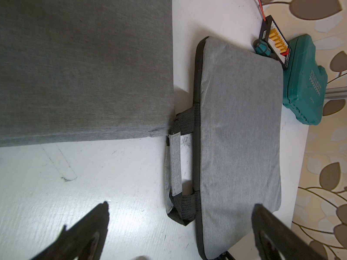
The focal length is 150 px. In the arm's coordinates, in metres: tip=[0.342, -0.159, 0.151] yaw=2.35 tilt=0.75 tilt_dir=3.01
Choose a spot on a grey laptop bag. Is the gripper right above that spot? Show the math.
Grey laptop bag: at (238, 134)
Spot straight below the gripper: (122, 164)
Error right in the image ≈ 0.216 m
Error up in the image ≈ 0.032 m
Image right, in the arm's axes = (cos(yaw), sin(yaw)) = (cos(2.35), sin(2.35)) = (-0.703, 0.711)
Image up, in the arm's axes = (-sin(yaw), cos(yaw)) = (-0.711, -0.703)
Move = error right × image right + error up × image up = 0.216 × (-0.703, 0.711) + 0.032 × (-0.711, -0.703) = (-0.175, 0.131) m
New position = tip + move = (0.342, -0.159) + (-0.175, 0.131) = (0.167, -0.028) m
Distance to move = √((-0.175)² + 0.131²) = 0.219 m
Lined up (within 0.02 m)? 0.219 ≥ 0.02, so no
